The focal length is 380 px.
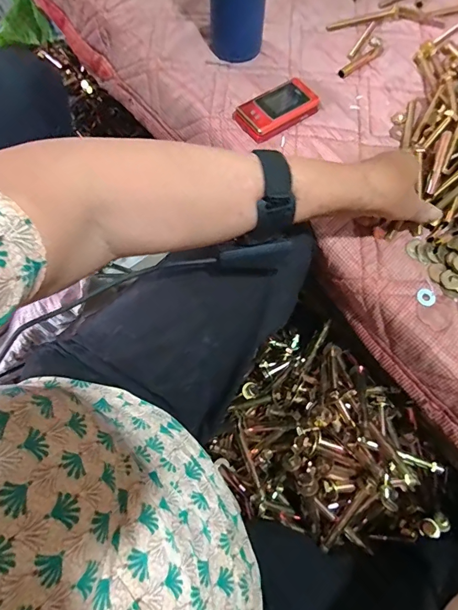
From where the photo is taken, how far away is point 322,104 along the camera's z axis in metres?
0.524

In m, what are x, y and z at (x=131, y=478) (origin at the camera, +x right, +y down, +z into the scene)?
(-0.073, 0.130, 0.286)

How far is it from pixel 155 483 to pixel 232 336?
0.166 m

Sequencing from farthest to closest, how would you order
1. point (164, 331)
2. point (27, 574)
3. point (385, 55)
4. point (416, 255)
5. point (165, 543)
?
point (385, 55) > point (416, 255) > point (164, 331) > point (165, 543) > point (27, 574)

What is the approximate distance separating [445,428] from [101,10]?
0.760m

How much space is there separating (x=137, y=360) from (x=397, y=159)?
0.330 m

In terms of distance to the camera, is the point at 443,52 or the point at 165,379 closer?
the point at 165,379

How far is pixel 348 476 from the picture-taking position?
48.1 cm

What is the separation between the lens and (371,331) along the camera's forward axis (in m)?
0.448

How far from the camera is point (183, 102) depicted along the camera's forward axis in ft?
1.738

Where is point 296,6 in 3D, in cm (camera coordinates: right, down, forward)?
(10.6, -47.2, 60.5)

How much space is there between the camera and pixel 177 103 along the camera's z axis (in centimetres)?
53.4

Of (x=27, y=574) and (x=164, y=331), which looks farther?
(x=164, y=331)

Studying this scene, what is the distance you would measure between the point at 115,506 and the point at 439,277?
1.272 feet

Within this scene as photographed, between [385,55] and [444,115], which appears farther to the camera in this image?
[385,55]

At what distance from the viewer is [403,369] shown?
43.1cm

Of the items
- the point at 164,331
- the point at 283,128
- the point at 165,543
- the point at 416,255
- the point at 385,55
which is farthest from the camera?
the point at 385,55

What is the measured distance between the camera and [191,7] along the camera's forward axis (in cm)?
59.2

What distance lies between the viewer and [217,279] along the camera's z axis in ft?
1.290

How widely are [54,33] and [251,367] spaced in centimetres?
119.8

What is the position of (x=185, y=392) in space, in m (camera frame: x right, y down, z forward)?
(-0.049, 0.098, 0.431)

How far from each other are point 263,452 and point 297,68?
54.9 centimetres

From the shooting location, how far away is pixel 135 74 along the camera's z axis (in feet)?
1.872
